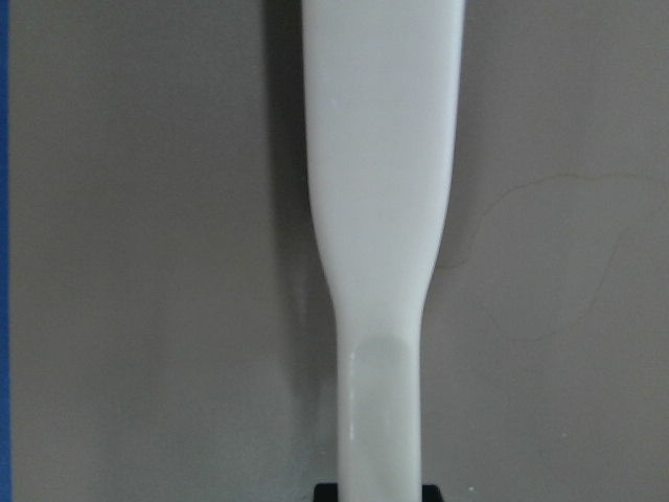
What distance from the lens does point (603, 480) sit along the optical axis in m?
0.229

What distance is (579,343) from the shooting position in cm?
20.8

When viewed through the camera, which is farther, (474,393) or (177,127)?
(474,393)

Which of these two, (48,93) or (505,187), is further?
(505,187)

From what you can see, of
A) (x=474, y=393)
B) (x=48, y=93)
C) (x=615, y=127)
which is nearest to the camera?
(x=48, y=93)

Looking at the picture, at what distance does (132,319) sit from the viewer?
183 millimetres

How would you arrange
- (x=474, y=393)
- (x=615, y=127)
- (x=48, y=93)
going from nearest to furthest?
(x=48, y=93) < (x=615, y=127) < (x=474, y=393)

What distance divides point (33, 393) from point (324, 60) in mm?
164

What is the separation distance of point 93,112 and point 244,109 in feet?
0.165

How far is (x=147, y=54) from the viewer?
0.528 ft

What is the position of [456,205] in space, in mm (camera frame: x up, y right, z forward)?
(17, 46, 186)

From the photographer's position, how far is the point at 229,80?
166 mm

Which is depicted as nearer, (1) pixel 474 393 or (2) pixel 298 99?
(2) pixel 298 99

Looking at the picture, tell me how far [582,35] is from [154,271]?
18.0 centimetres

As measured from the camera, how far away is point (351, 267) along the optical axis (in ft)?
0.484

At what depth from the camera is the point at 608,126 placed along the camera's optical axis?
7.31 inches

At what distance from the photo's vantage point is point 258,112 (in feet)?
0.557

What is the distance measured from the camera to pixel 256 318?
188mm

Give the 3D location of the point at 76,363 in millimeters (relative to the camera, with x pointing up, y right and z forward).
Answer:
(-44, -99, 185)

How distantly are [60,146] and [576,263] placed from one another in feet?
0.657

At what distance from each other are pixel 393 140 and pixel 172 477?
0.537 ft

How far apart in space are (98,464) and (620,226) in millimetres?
233

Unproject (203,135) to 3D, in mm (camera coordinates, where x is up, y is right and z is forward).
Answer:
(40, -46, 169)
